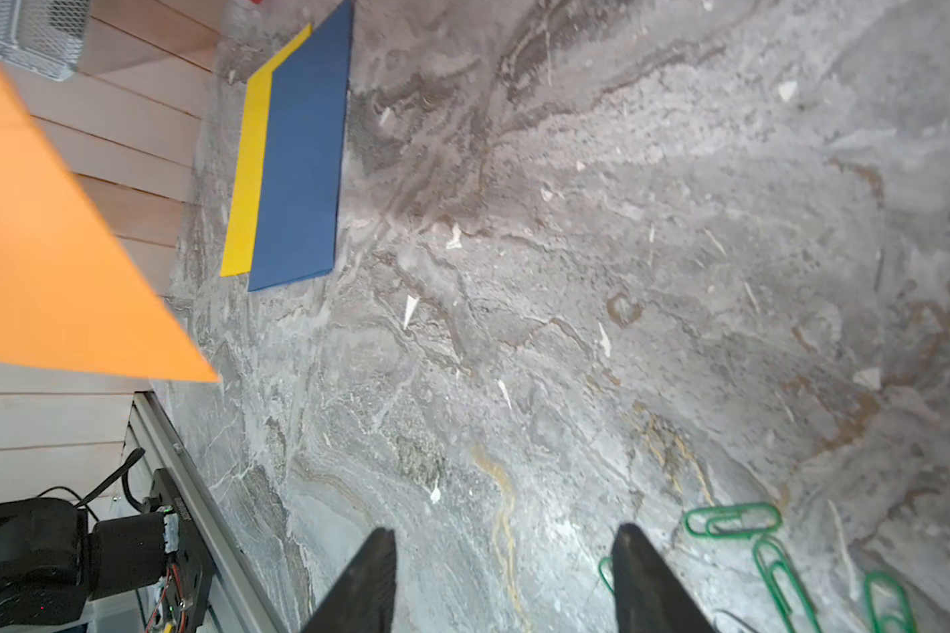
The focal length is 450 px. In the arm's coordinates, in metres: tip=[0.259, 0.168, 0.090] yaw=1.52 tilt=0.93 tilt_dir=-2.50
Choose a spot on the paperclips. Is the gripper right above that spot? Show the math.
Paperclips: pixel (787, 597)
Where the gripper would land: (664, 492)
Error right in the picture: about 0.035 m
Error up in the picture: about -0.022 m
Picture right, in the arm's axes = (cos(yaw), sin(yaw)) = (cos(1.52), sin(1.52)) = (0.051, 0.999)
Picture up, in the arm's axes = (-sin(yaw), cos(yaw)) = (-0.999, 0.051)
Move = error right * picture right + error up * picture up = 0.035 * (0.051, 0.999) + (-0.022) * (-0.999, 0.051) = (0.024, 0.034) m
Goal = tip + move = (0.259, 0.168) + (0.024, 0.034) = (0.283, 0.202) m
Distance to move = sqrt(0.024^2 + 0.034^2) = 0.042 m
Lined up (within 0.02 m)? 0.042 >= 0.02, so no
